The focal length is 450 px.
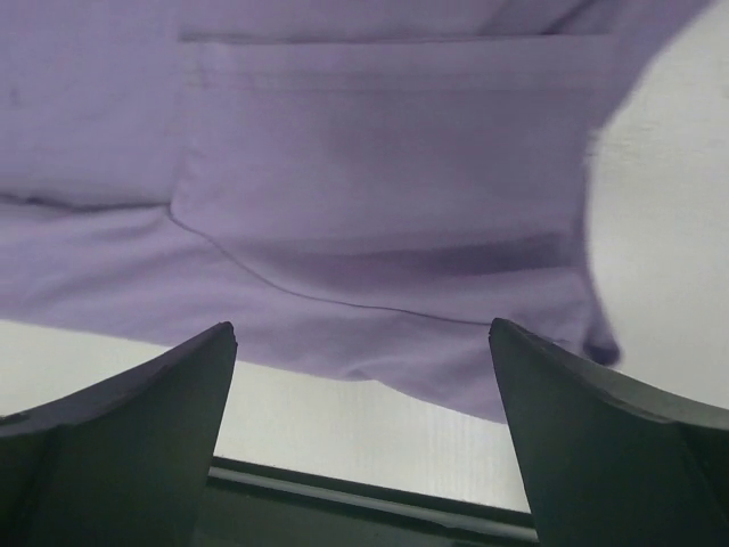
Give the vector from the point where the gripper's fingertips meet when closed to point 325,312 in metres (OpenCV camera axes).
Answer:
(-0.025, 0.003, 0.118)

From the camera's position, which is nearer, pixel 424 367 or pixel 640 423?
pixel 640 423

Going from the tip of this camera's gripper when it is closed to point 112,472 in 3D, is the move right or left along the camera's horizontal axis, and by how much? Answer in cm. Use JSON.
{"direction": "left", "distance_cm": 4.4}

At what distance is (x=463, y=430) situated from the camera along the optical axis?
29.5cm

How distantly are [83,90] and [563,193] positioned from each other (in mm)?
263

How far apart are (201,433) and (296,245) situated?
0.15 metres

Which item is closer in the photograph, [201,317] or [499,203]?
[499,203]

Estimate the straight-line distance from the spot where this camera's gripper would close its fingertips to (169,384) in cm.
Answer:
6.7

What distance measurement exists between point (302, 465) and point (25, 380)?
0.25m

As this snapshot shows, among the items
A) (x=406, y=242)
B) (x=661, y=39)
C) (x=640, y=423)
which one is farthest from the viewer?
(x=406, y=242)

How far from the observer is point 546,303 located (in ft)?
0.76

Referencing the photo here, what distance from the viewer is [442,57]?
0.640 ft

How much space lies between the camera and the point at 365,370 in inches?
11.00

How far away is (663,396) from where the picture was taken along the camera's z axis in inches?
3.27

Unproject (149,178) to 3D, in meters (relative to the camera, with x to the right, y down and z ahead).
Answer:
(-0.128, -0.059, 0.258)

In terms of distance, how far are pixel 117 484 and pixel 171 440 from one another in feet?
0.07

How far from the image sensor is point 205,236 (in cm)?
26.6

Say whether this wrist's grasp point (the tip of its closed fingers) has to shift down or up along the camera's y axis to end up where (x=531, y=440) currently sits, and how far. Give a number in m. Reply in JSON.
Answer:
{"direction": "down", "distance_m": 0.024}

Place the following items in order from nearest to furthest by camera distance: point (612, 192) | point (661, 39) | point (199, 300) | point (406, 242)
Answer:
point (661, 39), point (612, 192), point (406, 242), point (199, 300)

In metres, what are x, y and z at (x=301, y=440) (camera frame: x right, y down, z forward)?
(-0.050, 0.119, 0.327)

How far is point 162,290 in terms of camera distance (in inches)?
11.50

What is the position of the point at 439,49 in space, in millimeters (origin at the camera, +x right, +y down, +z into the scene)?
(31, -101, 194)

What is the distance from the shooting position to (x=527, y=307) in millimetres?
235

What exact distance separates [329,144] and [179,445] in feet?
0.53

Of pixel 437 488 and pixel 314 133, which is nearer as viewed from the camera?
pixel 314 133

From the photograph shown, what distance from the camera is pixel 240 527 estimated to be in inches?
15.20

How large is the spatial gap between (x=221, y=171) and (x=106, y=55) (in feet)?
0.28
